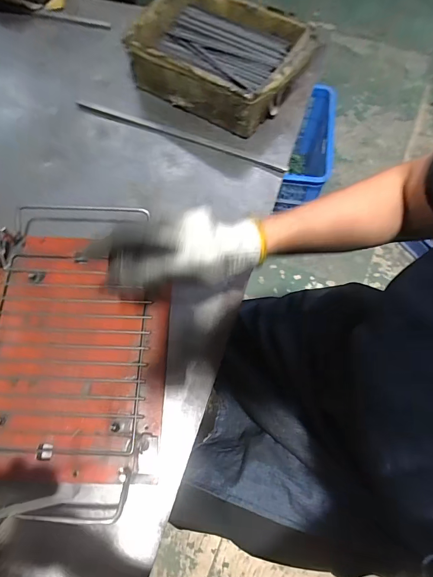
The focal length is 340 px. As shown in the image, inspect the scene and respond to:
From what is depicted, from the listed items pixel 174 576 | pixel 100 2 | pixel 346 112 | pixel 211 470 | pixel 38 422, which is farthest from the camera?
pixel 346 112

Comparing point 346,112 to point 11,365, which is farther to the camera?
point 346,112

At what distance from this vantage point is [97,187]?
52.5 cm

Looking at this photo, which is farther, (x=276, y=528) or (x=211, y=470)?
(x=211, y=470)

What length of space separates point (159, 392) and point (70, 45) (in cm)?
63.4

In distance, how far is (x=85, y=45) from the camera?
0.64m

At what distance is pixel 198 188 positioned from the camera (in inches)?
20.07

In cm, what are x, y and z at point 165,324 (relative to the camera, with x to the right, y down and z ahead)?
(-6.6, 4.9, 42.1)

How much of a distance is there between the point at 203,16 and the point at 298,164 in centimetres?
85.7

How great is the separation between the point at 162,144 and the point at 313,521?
1.877 feet

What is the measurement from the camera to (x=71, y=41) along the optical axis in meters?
0.64

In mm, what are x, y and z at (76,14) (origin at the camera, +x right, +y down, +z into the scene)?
(-255, -490, 655)

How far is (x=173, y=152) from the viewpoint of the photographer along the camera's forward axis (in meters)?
0.54

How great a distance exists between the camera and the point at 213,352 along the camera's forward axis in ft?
1.39

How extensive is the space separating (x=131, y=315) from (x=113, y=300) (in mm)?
32

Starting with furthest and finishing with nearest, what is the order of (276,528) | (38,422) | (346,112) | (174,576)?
1. (346,112)
2. (174,576)
3. (276,528)
4. (38,422)

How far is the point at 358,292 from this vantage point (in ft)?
1.62

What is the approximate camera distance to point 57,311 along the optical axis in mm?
421

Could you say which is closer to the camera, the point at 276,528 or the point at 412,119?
the point at 276,528

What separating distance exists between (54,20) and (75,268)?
0.52 meters

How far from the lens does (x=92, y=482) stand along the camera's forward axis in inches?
13.65

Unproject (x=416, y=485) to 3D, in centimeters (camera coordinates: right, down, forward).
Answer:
(13.5, 13.4, 22.0)

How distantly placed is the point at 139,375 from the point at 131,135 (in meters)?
0.39
